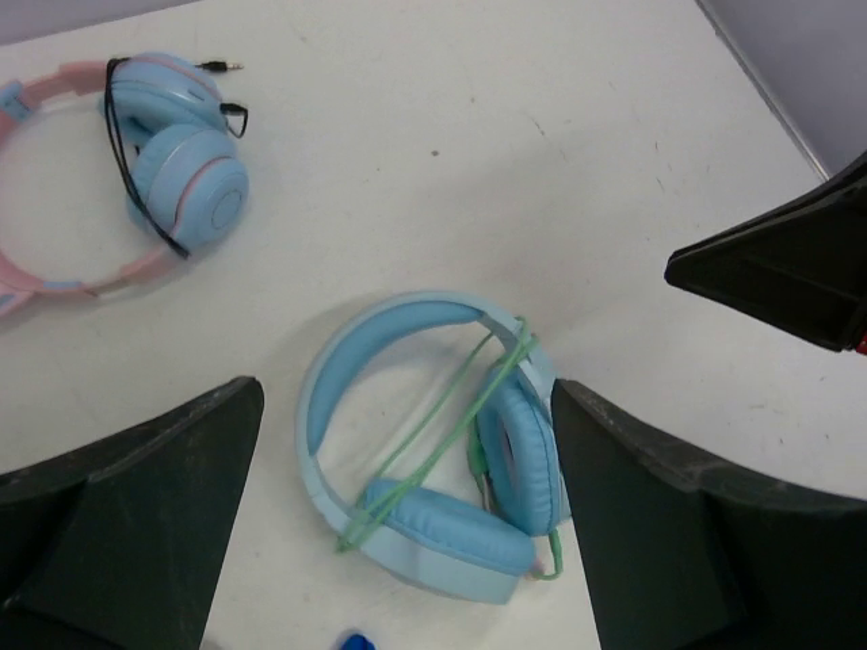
Give the lateral move that would center the gripper on the light blue over-ear headphones near (191, 182). A rough figure will do. 15cm left
i need the depth for the light blue over-ear headphones near (191, 182)
A rough figure will do. ~35cm
